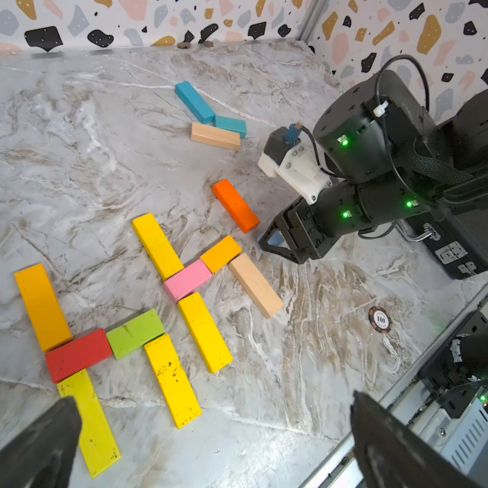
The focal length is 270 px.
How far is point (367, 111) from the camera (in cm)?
21.6
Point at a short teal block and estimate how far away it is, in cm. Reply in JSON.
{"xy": [231, 126], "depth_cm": 51.1}
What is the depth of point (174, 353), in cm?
31.4
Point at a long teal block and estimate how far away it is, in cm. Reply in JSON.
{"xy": [195, 101], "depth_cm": 50.9}
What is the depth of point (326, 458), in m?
0.325
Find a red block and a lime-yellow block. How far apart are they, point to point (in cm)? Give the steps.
Red block: at (79, 354), depth ≈ 28.9 cm
Lime-yellow block: at (90, 423), depth ≈ 26.9 cm
Gap in the image plane ≈ 5.9 cm
Depth gap = 28.9 - 26.9 = 2.0 cm
Straight-line distance = √(gap in the image plane² + depth gap²) = √(5.9² + 2.0²) = 6.2 cm
